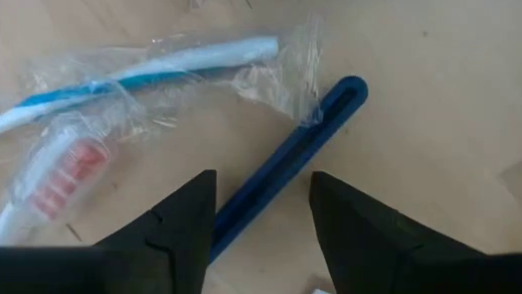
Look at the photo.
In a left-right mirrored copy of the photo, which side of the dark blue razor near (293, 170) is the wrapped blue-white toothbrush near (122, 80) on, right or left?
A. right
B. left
A.
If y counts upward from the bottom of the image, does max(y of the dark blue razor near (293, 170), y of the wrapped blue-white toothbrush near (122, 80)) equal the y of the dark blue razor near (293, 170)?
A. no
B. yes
A.
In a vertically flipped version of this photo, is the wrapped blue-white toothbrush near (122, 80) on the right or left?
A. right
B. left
B.
